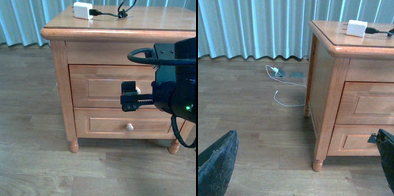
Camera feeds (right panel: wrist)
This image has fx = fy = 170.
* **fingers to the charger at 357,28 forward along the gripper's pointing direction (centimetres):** 40.6
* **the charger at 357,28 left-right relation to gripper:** right
